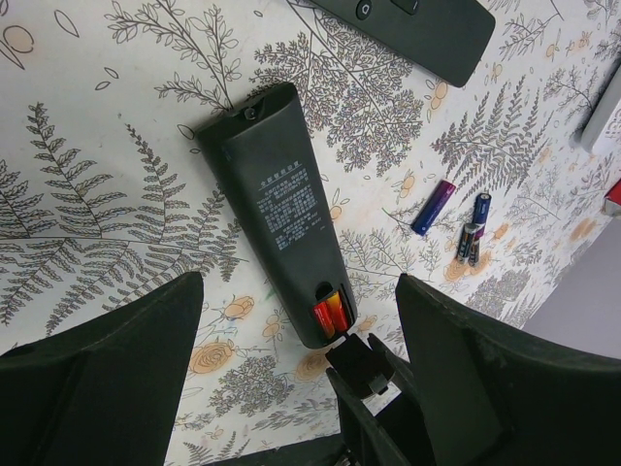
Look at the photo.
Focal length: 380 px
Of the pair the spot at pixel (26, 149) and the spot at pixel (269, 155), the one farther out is the spot at pixel (269, 155).
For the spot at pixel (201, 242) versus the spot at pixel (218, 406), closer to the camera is the spot at pixel (201, 242).
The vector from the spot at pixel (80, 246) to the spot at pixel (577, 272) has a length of 74.3cm.
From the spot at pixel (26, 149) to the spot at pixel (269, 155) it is 8.7cm.
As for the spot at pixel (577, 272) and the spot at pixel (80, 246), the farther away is the spot at pixel (577, 272).
